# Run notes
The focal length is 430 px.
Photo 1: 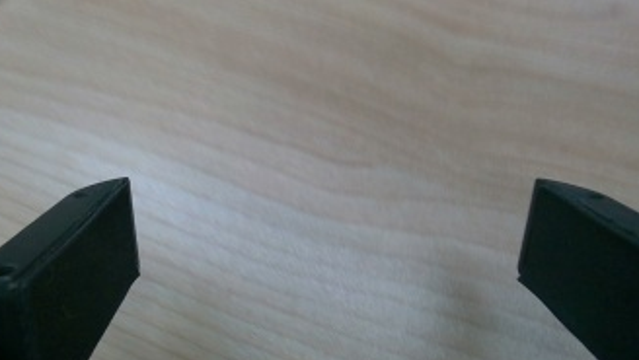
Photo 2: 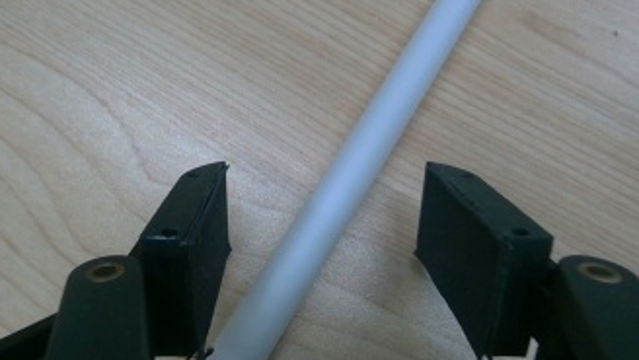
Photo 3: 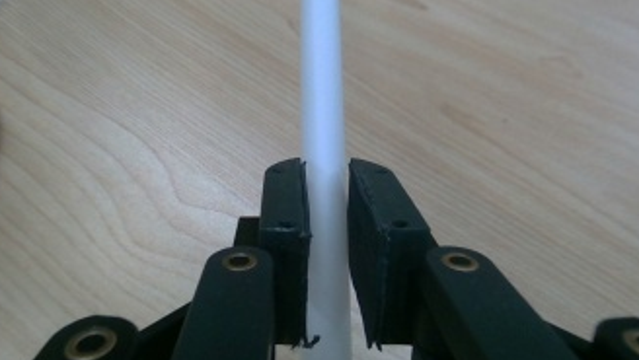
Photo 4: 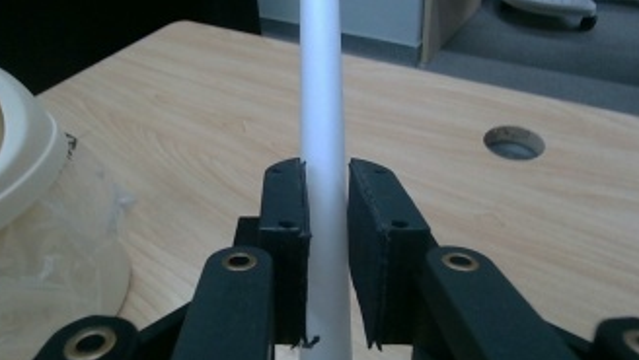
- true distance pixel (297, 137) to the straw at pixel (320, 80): 32.0 centimeters
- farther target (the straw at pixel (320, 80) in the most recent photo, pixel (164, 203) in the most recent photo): pixel (164, 203) in the most recent photo
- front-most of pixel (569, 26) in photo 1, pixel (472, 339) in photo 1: pixel (472, 339) in photo 1
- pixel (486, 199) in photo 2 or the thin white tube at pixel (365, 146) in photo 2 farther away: the thin white tube at pixel (365, 146) in photo 2
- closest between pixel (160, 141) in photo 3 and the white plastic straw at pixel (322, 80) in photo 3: the white plastic straw at pixel (322, 80) in photo 3
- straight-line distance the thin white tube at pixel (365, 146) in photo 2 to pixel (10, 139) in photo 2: 10.0 centimeters
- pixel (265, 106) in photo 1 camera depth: 14.1 centimeters
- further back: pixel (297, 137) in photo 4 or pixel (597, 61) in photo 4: pixel (597, 61) in photo 4
